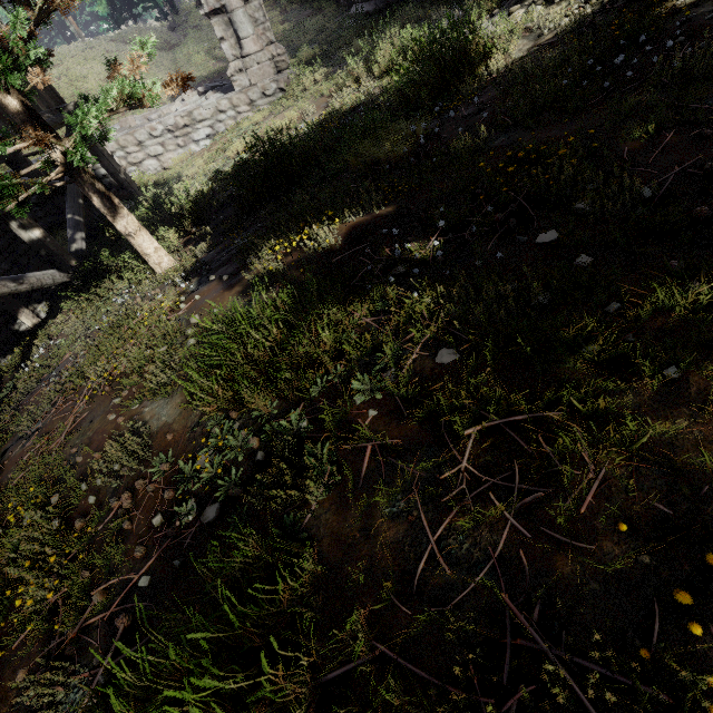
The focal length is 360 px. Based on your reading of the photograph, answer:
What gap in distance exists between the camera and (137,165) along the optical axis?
13938mm

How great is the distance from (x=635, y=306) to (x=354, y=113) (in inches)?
273

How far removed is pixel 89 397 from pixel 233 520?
3.11 meters

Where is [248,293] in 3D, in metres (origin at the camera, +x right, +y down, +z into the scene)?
(-1.05, -0.61, 3.48)

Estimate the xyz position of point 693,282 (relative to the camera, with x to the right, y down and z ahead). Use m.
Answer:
(1.49, -0.33, 1.58)

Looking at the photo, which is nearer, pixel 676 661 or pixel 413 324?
pixel 676 661

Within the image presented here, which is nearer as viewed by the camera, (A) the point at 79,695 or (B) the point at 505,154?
(A) the point at 79,695

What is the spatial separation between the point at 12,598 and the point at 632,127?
5.80 metres

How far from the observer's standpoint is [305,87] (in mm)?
11469

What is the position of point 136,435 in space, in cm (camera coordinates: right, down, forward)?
(-190, 68, 307)

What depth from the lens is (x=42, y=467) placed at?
346 centimetres

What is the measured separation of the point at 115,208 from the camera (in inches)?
209

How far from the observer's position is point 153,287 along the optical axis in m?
6.00

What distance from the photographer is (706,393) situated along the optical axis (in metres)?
1.36

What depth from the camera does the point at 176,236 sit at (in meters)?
8.11

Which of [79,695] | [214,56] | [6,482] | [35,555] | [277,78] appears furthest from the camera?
[214,56]

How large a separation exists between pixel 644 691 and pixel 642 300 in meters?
1.52

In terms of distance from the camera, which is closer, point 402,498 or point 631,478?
point 631,478

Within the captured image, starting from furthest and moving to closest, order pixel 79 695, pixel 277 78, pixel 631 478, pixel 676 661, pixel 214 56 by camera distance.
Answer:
1. pixel 214 56
2. pixel 277 78
3. pixel 79 695
4. pixel 631 478
5. pixel 676 661

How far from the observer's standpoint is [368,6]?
13141mm

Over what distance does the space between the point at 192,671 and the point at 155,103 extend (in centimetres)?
549

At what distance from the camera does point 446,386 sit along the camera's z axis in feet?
6.04

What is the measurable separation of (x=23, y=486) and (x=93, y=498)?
109cm
